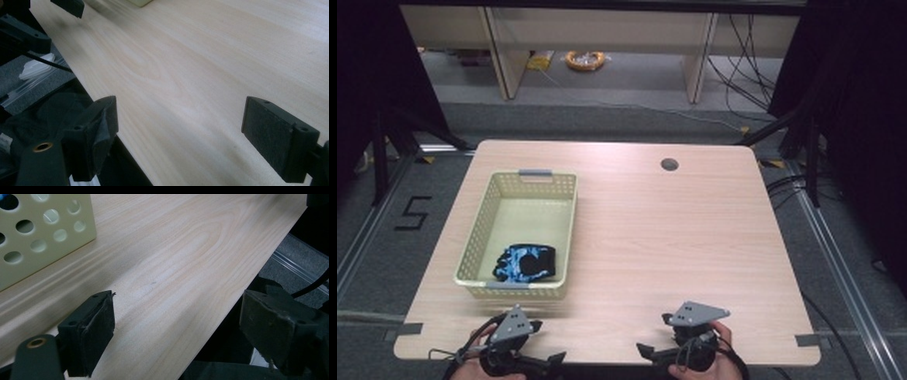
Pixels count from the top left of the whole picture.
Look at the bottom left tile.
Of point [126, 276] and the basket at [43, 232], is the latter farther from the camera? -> no
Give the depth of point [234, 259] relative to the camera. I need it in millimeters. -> 161 mm
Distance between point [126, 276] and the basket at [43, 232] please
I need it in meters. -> 0.059 m
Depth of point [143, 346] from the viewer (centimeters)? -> 10.9 cm
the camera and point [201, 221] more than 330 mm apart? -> no
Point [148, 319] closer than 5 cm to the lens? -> no
